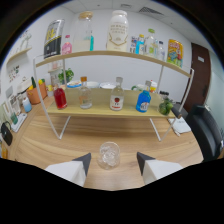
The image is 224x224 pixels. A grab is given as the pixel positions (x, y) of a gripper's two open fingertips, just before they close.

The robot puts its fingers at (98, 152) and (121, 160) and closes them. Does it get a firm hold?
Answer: Yes

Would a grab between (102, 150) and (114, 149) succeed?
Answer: No

